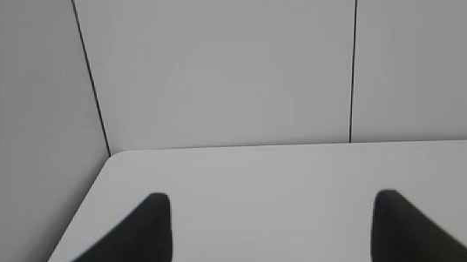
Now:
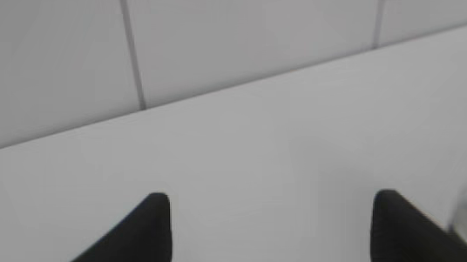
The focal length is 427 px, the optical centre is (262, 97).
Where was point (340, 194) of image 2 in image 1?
out of view
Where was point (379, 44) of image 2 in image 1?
out of view
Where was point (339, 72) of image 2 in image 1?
out of view
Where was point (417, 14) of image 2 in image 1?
out of view
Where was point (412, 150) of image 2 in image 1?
out of view
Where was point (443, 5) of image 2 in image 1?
out of view
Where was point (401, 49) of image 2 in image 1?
out of view
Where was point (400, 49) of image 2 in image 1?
out of view
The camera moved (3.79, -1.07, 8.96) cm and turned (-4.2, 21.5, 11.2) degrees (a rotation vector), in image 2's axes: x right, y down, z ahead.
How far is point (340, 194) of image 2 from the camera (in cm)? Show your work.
Same point in image 1: out of view, so can't triangulate
Depth by eye ≈ 44.9 cm
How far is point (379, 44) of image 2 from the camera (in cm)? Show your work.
Same point in image 1: out of view, so can't triangulate
Depth by eye ≈ 73.4 cm
